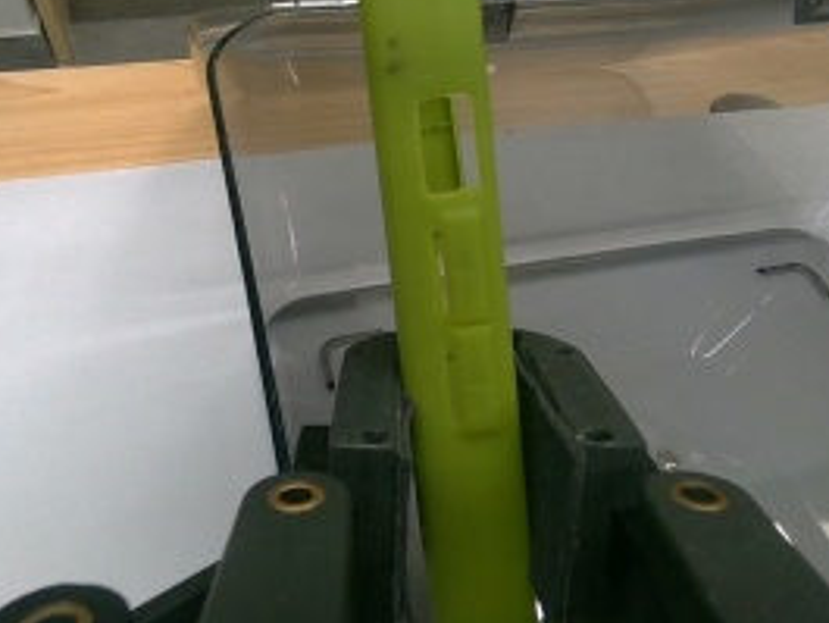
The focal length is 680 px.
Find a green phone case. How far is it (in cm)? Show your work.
Pixel: (461, 364)
Edge pixels: (397, 356), (513, 343)
Size in the image = √((513 - 397)² + (356 - 343)²) = 117 px
True size ≈ 1.6 cm
Distance from the camera = focal length · true size / size in the image = 680 · 1.6 / 117 = 9.3 cm
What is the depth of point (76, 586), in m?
0.064
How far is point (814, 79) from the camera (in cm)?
33.3
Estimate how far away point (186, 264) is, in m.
0.231
